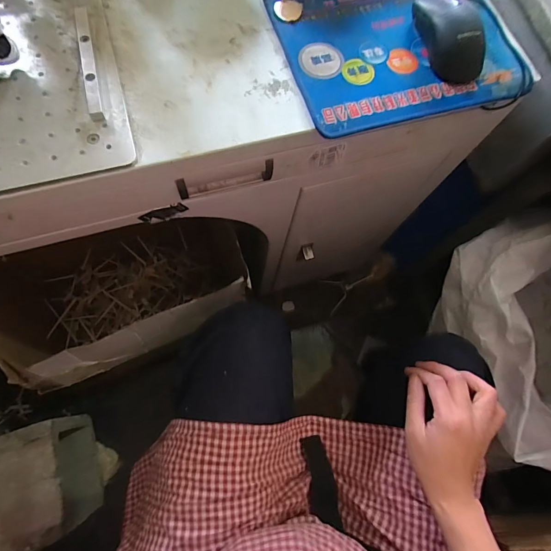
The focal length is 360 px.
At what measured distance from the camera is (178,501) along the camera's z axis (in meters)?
0.41

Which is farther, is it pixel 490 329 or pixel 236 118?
pixel 490 329

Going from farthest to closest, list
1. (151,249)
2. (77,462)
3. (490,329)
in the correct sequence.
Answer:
1. (151,249)
2. (77,462)
3. (490,329)

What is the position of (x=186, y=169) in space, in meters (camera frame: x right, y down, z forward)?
(-0.091, -0.109, 0.362)

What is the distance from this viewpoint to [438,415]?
0.41m

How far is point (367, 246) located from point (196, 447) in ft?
2.03

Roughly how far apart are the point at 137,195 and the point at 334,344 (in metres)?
0.67

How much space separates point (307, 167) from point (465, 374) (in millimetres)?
312

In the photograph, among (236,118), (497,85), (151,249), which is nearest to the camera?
(236,118)

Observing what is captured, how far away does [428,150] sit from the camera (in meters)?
0.49

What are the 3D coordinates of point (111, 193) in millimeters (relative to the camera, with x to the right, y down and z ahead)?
(-171, -85, 365)

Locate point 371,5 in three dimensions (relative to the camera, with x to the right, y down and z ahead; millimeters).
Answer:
(113, -320, 421)

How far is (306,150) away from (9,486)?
2.342ft

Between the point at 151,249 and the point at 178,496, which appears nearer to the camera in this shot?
the point at 178,496

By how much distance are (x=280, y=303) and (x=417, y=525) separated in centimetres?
68.9

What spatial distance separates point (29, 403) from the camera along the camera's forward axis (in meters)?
0.89

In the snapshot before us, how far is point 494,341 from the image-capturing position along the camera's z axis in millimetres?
587

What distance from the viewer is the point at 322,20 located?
40.7cm

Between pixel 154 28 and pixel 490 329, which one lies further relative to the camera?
pixel 490 329

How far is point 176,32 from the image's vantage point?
0.39m

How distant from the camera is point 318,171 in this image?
44.4 centimetres

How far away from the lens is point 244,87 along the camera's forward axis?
37.3cm

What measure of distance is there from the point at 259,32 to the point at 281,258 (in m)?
0.41
